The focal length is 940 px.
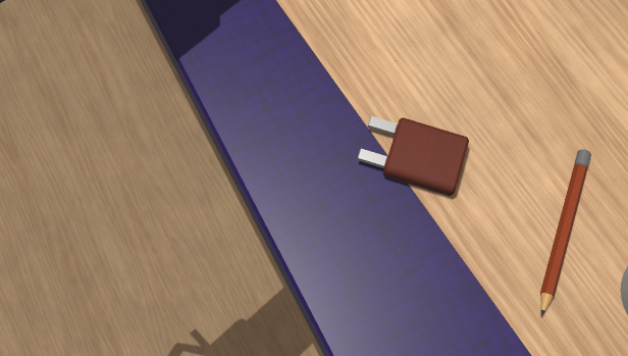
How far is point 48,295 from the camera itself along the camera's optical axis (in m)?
1.42

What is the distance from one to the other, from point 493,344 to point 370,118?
15.0 centimetres

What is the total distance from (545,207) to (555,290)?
5.2 centimetres

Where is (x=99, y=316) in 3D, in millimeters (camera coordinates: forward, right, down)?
(1407, -318, 205)

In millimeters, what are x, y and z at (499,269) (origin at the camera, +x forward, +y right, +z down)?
(546, 107, 53)

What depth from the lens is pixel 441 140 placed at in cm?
55.6

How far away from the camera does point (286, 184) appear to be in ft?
1.84

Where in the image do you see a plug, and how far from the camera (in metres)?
(419, 154), 0.553 metres

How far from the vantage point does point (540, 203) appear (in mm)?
561

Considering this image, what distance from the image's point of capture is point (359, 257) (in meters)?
0.55

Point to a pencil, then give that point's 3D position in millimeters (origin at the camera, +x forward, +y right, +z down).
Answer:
(564, 227), at (548, 146, 29)

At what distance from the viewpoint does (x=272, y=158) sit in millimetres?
565

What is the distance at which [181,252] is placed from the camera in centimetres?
144.3

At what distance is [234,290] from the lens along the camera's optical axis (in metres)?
1.43
